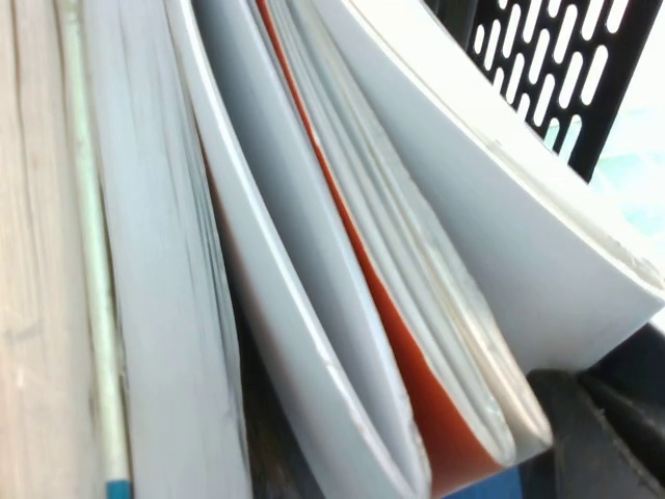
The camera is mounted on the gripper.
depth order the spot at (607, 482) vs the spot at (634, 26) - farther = the spot at (634, 26)
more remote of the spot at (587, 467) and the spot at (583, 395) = the spot at (583, 395)
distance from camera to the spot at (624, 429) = 4 inches
